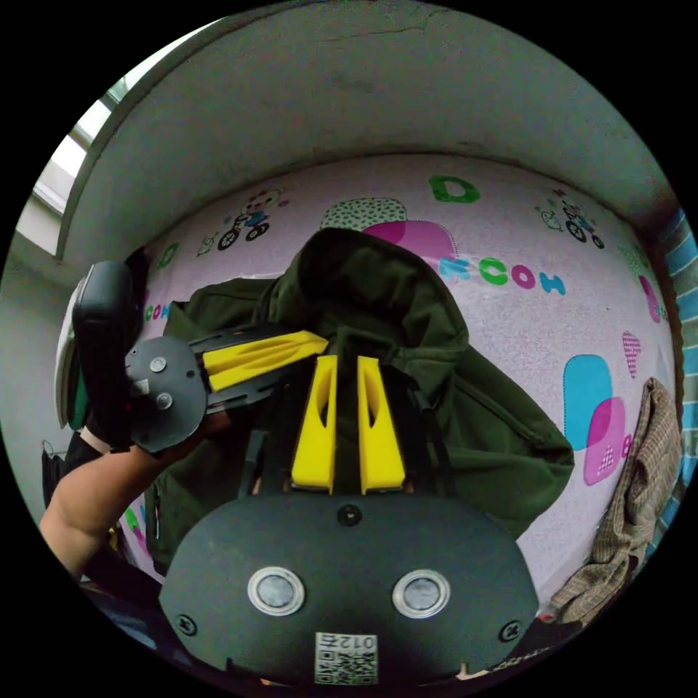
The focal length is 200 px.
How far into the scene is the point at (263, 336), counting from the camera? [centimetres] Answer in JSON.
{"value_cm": 13.7}
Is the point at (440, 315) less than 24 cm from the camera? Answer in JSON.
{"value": true}
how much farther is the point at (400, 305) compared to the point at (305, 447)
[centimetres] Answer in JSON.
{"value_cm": 9.1}
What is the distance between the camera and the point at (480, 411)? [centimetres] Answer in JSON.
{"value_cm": 14.0}
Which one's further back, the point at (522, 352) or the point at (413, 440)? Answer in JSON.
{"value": "point at (522, 352)"}
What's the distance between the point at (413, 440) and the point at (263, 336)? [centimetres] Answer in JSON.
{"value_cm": 11.7}
